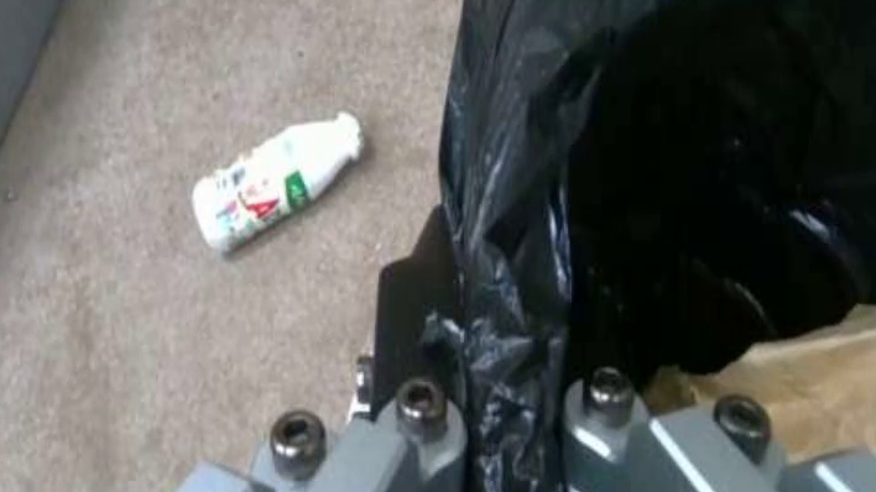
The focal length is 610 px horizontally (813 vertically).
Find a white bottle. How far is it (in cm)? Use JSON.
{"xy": [288, 171], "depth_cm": 49.6}
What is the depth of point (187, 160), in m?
0.58
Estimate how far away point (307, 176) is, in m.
0.50
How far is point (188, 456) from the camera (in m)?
0.46
